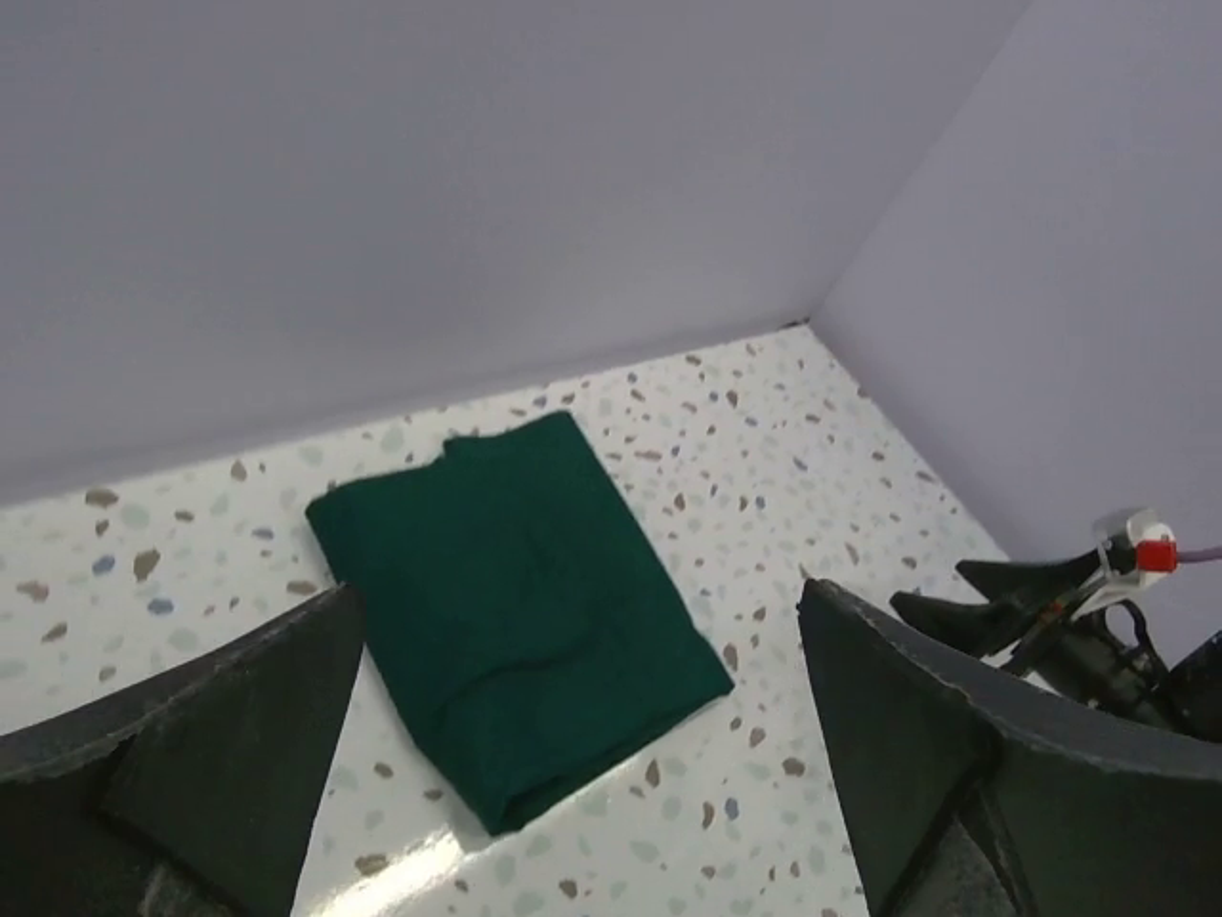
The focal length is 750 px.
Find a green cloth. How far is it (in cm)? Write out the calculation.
Pixel: (537, 648)
Endpoints: (427, 466), (606, 766)
Size in the image = √((606 − 427)² + (766 − 466)²) = 349 px
Physical size ≈ 28.8 cm
Depth = focal length × physical size ÷ size in the image = 750 × 28.8 ÷ 349 = 61.9 cm
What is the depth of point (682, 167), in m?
0.651
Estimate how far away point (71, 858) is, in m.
0.067
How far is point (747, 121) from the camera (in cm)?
64.7
